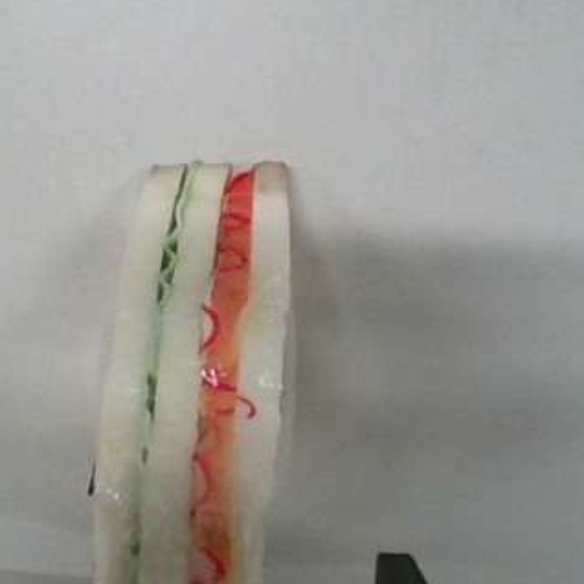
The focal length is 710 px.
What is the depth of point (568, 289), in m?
0.245
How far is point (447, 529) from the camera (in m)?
0.276
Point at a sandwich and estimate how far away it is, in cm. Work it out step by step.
Location: (191, 417)
Edge pixels: (97, 425), (280, 445)
Apparent span = √((280 − 97)² + (445 − 425)²) = 184 px
Actual span ≈ 4.9 cm
Distance from the camera = focal length × actual span ÷ apparent span = 710 × 4.9 ÷ 184 = 18.9 cm
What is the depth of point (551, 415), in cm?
25.9
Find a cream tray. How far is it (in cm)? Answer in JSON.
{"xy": [513, 142], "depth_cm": 23.1}
